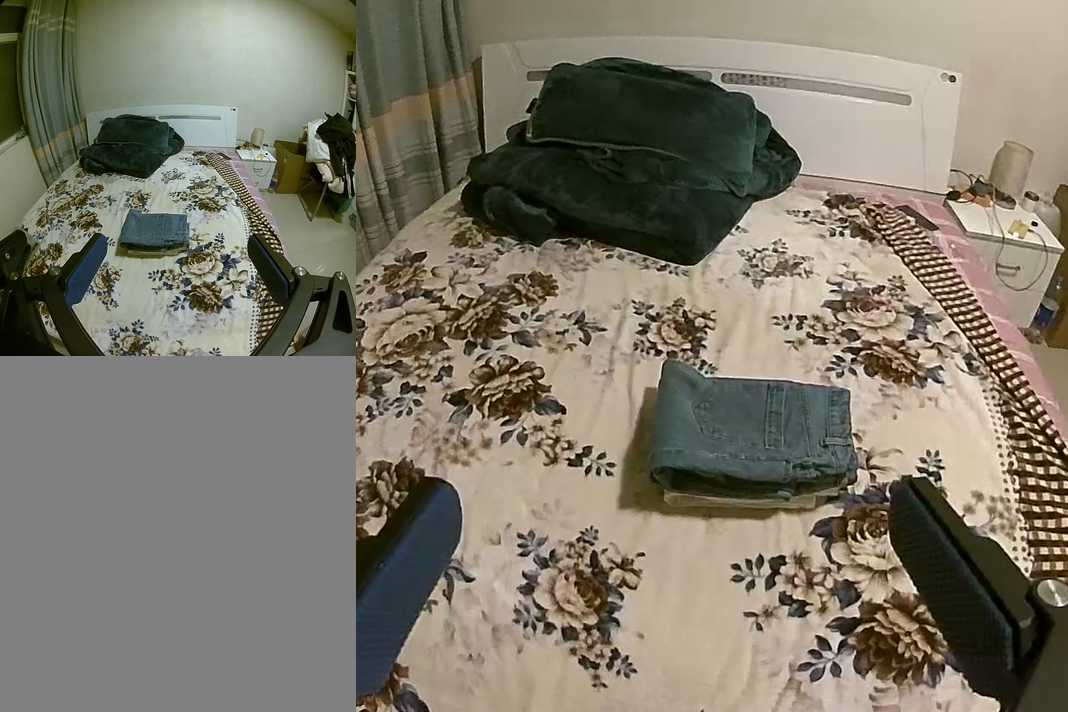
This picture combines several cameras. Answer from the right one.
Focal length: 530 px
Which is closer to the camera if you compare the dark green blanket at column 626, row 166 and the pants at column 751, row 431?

pants

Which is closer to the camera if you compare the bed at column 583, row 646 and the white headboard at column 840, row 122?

bed

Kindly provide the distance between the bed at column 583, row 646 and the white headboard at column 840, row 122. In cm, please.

178.2

